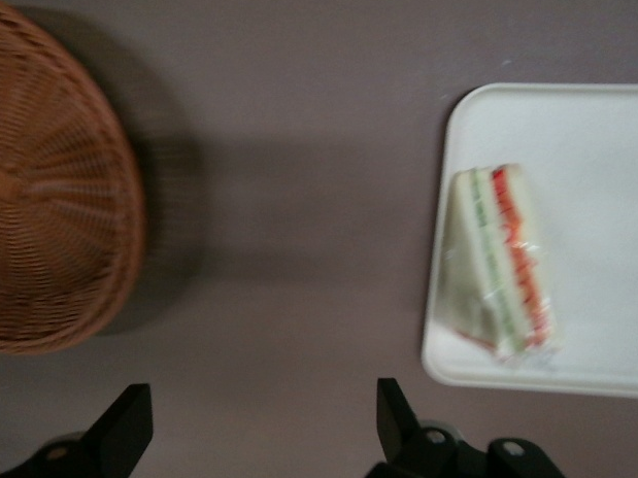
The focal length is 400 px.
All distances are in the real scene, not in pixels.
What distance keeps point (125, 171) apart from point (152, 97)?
79mm

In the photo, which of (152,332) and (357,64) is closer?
(357,64)

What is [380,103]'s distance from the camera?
318mm

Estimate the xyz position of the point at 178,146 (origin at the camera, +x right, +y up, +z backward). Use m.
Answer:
(-0.120, 0.079, -0.344)

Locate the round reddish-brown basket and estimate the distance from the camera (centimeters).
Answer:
(53,199), 35.4 centimeters

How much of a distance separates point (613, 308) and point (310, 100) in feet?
1.048

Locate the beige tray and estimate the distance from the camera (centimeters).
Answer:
(599,146), 31.0 centimeters

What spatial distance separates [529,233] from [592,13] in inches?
6.35

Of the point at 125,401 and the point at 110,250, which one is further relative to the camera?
the point at 110,250

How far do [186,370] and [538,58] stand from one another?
0.423 metres

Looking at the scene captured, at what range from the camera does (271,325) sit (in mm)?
388

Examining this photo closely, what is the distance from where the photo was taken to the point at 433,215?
0.341m

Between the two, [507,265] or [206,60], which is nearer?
[507,265]

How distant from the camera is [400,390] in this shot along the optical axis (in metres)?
0.134

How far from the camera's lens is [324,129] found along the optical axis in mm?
328

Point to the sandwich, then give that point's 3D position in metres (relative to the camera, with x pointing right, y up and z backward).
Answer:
(501, 263), at (0.137, -0.018, -0.298)

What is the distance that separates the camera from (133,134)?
34.4 centimetres

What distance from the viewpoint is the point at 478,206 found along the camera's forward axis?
314mm

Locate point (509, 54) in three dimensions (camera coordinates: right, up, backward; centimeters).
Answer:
(14.3, 13.8, -29.8)

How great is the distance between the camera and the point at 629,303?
1.131ft
